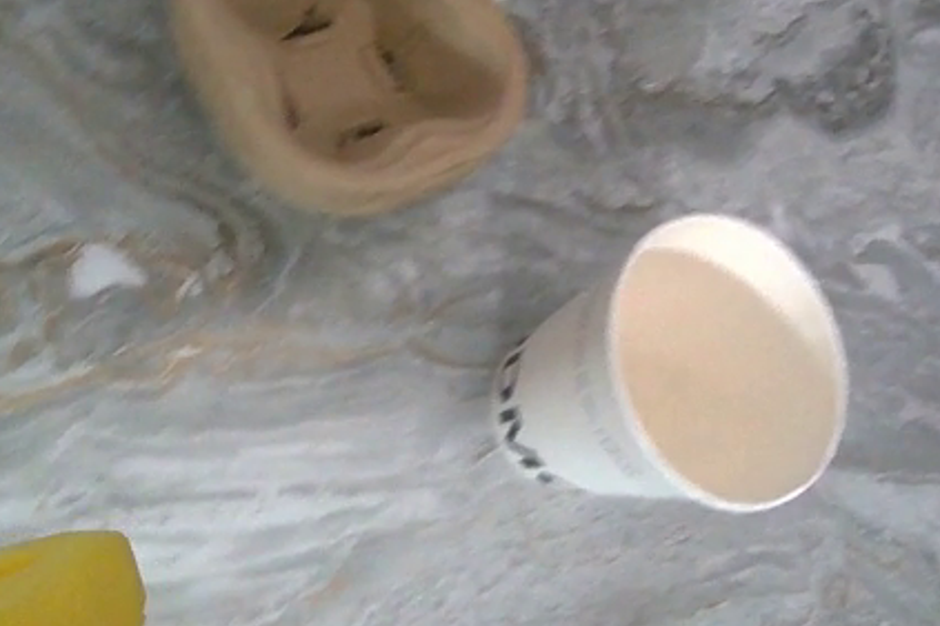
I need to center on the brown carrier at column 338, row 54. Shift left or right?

It's left for the brown carrier at column 338, row 54.

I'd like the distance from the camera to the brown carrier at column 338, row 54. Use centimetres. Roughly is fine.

That's 32 centimetres.

